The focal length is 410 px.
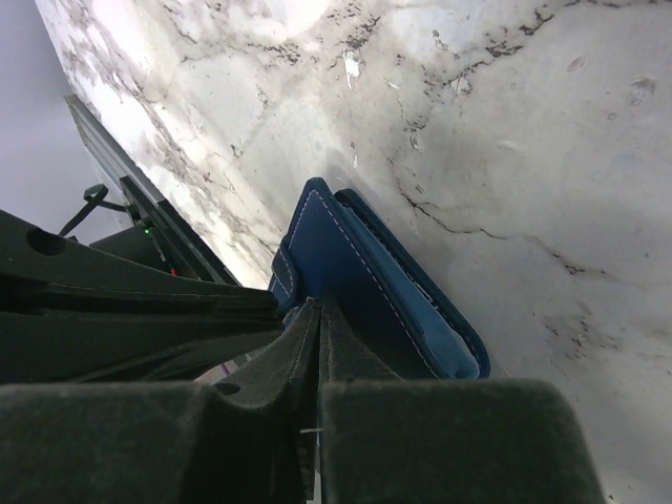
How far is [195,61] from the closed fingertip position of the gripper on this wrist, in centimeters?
12.5

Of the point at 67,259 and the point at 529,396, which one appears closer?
the point at 529,396

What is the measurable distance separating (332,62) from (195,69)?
0.100 m

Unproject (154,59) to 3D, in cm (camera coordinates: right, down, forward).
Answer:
(-10.0, -10.6, 22.1)

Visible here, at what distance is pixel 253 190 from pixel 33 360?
0.122 m

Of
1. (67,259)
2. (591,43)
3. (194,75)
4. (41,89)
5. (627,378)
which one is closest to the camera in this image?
(591,43)

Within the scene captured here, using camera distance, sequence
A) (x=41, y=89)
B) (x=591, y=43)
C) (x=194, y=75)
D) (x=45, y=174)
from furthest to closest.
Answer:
1. (x=45, y=174)
2. (x=41, y=89)
3. (x=194, y=75)
4. (x=591, y=43)

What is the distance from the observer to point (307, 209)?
0.442ft

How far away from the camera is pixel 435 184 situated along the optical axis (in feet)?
0.343

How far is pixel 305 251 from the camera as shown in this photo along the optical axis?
0.147m

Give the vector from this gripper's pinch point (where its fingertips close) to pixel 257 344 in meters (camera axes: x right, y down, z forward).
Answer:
(-0.024, 0.014, 0.002)

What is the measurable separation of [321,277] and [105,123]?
0.380 metres

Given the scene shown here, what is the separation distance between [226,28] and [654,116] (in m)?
0.140

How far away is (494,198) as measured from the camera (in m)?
0.093

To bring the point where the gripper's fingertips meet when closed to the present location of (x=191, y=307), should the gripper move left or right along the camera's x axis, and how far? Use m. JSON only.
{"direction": "left", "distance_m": 0.041}

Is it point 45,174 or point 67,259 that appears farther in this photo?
point 45,174

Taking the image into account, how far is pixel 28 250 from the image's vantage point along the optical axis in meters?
0.100

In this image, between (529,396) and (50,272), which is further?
(50,272)

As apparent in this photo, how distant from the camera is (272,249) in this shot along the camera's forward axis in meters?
0.210

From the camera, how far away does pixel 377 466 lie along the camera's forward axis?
0.097 ft

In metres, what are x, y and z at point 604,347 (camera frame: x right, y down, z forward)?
(0.057, 0.020, 0.087)

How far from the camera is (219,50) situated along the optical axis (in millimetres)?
161

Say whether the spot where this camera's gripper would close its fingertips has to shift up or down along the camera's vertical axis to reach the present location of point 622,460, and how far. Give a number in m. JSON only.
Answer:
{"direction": "down", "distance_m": 0.029}

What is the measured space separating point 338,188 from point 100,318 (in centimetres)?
8.0

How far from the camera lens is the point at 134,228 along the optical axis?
39.3 centimetres

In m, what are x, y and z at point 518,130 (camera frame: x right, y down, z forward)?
(0.036, -0.025, 0.081)
